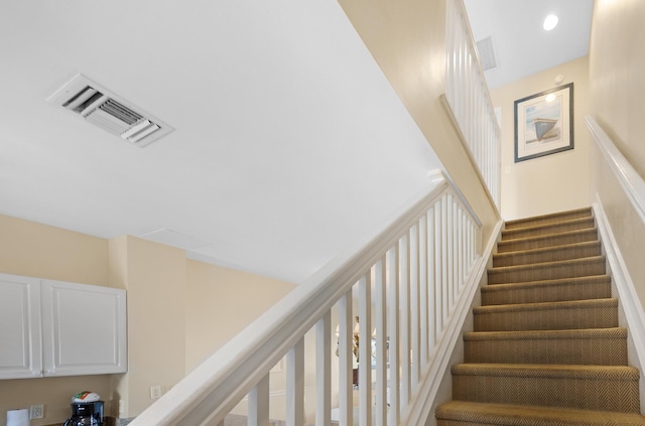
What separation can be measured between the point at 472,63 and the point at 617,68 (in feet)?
3.31

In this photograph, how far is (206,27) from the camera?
5.34 ft

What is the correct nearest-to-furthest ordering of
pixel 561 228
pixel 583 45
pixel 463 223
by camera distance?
pixel 463 223, pixel 561 228, pixel 583 45

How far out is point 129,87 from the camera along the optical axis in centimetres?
197

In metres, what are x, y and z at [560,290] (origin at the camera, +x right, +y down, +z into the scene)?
(1.35, 0.44, 2.49)

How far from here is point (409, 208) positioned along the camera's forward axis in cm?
160

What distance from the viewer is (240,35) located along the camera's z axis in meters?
1.64

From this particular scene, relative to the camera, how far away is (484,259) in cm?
310

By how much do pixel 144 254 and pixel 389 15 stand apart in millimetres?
3202

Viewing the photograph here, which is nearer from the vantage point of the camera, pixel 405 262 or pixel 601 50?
pixel 405 262

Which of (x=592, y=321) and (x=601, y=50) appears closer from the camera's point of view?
(x=592, y=321)

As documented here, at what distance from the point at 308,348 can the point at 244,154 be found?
13.8ft

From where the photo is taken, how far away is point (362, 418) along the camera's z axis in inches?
45.8

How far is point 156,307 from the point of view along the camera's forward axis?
13.1 feet

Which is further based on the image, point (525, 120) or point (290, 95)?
point (525, 120)

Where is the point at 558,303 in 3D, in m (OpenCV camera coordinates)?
(1.22, 0.47, 2.28)

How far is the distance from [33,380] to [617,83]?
4.23 metres

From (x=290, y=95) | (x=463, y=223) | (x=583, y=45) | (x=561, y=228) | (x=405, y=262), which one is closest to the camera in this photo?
(x=405, y=262)

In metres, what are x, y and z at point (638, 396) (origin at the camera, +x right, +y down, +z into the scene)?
(1.18, 0.69, 1.65)

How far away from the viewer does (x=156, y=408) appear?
615 mm

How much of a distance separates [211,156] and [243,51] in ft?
2.98

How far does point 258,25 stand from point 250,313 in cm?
453

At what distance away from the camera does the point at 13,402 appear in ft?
10.3
